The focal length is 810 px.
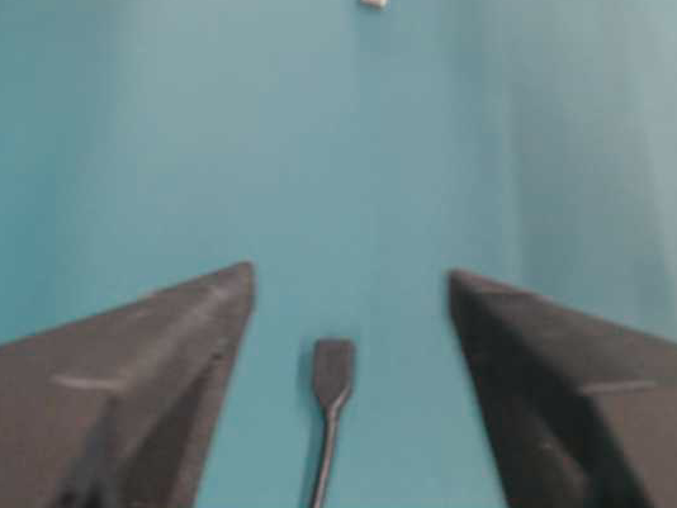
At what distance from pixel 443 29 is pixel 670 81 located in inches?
4.55

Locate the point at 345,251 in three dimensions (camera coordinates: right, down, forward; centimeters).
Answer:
(0.3, -0.1, 36.1)

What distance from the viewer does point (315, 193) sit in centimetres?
37.4

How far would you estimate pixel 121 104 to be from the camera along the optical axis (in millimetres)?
393

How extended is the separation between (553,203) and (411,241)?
2.71 inches

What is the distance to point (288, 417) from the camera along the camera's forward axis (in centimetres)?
33.3

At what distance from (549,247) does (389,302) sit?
7.7 cm

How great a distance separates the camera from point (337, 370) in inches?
13.17

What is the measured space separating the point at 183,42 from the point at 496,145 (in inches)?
6.53

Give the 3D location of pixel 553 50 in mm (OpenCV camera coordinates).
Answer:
(109, -104, 409)

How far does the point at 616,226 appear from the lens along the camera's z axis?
0.367 metres

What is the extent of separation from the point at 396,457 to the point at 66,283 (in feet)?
0.530

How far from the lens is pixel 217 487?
12.67 inches

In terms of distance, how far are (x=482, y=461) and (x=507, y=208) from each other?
0.115m

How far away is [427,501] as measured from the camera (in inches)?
12.63

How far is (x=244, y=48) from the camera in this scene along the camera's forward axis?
40.7cm

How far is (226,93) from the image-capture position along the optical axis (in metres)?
0.396

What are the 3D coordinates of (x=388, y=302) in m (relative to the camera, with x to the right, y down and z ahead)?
(0.022, 0.021, 0.352)
